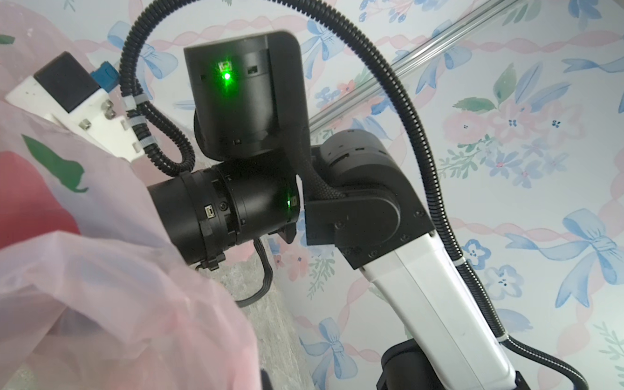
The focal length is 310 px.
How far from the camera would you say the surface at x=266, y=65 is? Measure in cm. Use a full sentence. The camera sees the surface at x=266, y=65 at a depth of 17.4 cm.
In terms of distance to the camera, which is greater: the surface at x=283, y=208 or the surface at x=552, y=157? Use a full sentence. Between the surface at x=283, y=208 and the surface at x=552, y=157, the object deeper in the scene is the surface at x=552, y=157.
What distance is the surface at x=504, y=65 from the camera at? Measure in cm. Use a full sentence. In this image, the depth of the surface at x=504, y=65 is roughly 87.8 cm.
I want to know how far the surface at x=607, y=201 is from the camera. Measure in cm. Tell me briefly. The depth of the surface at x=607, y=201 is 73.9 cm.
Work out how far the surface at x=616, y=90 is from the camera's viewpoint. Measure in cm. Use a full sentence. Seen from the camera, the surface at x=616, y=90 lies at a depth of 78.5 cm.
